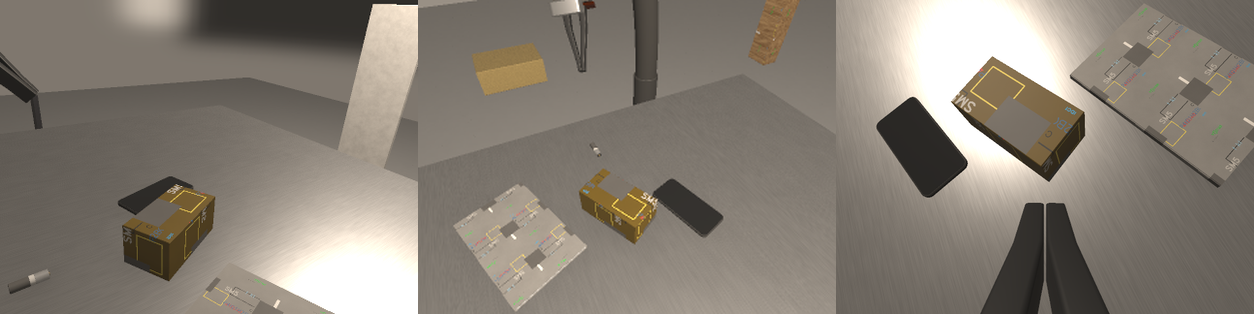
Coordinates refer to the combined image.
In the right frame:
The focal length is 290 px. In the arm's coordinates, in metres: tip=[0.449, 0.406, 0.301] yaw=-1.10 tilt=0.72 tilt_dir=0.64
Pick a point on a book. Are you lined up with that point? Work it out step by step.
Book: at (1176, 91)
Where the gripper would land if lowered straight down: (1075, 248)
Offset right in the picture ≈ 0.143 m
Offset up in the picture ≈ 0.203 m
Picture right, in the arm's axes = (cos(yaw), sin(yaw)) = (cos(-1.10), sin(-1.10)) = (0.454, -0.891)
Picture up, in the arm's axes = (-sin(yaw), cos(yaw)) = (0.891, 0.454)
Move = offset right * picture right + offset up * picture up = 0.143 * (0.454, -0.891) + 0.203 * (0.891, 0.454) = (0.246, -0.035) m
New position = tip + move = (0.449, 0.406) + (0.246, -0.035) = (0.695, 0.371) m
Distance to move = sqrt(0.246^2 + (-0.035)^2) = 0.248 m
Lined up (within 0.02 m)? 0.248 >= 0.02, so no
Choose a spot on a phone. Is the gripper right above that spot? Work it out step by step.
Phone: at (921, 147)
Where the gripper would land if lowered straight down: (1075, 248)
Offset right in the picture ≈ -0.220 m
Offset up in the picture ≈ 0.140 m
Picture right, in the arm's axes = (cos(yaw), sin(yaw)) = (cos(-1.10), sin(-1.10)) = (0.454, -0.891)
Picture up, in the arm's axes = (-sin(yaw), cos(yaw)) = (0.891, 0.454)
Move = offset right * picture right + offset up * picture up = -0.220 * (0.454, -0.891) + 0.140 * (0.891, 0.454) = (0.025, 0.260) m
New position = tip + move = (0.449, 0.406) + (0.025, 0.260) = (0.474, 0.666) m
Distance to move = sqrt(0.025^2 + 0.260^2) = 0.261 m
Lined up (within 0.02 m)? 0.261 >= 0.02, so no
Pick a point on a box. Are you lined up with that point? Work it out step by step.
Box: at (1021, 117)
Where the gripper would land if lowered straight down: (1075, 248)
Offset right in the picture ≈ -0.057 m
Offset up in the picture ≈ 0.147 m
Picture right, in the arm's axes = (cos(yaw), sin(yaw)) = (cos(-1.10), sin(-1.10)) = (0.454, -0.891)
Picture up, in the arm's axes = (-sin(yaw), cos(yaw)) = (0.891, 0.454)
Move = offset right * picture right + offset up * picture up = -0.057 * (0.454, -0.891) + 0.147 * (0.891, 0.454) = (0.105, 0.118) m
New position = tip + move = (0.449, 0.406) + (0.105, 0.118) = (0.554, 0.524) m
Distance to move = sqrt(0.105^2 + 0.118^2) = 0.158 m
Lined up (within 0.02 m)? 0.158 >= 0.02, so no
